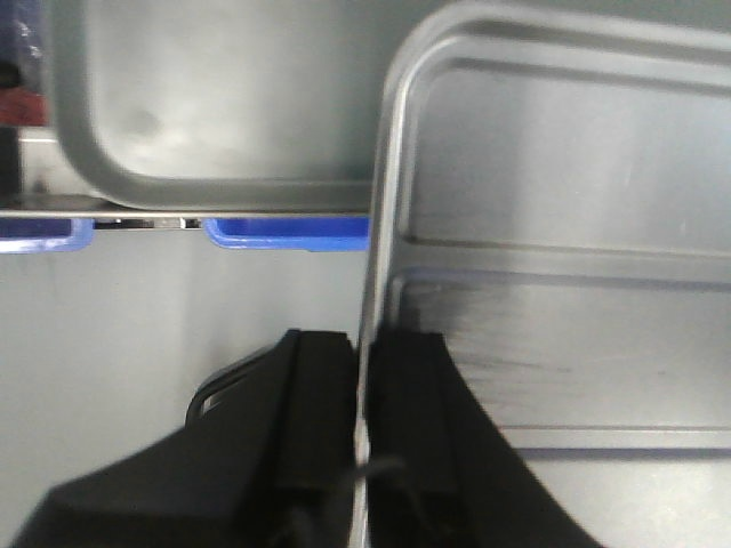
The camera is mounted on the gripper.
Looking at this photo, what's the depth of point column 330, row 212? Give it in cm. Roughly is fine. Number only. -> 22
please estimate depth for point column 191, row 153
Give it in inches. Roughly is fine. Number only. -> 8
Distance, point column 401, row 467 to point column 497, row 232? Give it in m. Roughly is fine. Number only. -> 0.07
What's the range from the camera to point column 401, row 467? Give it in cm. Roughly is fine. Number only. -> 7
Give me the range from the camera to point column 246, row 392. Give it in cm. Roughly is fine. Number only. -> 9
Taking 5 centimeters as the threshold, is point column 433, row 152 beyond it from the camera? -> yes
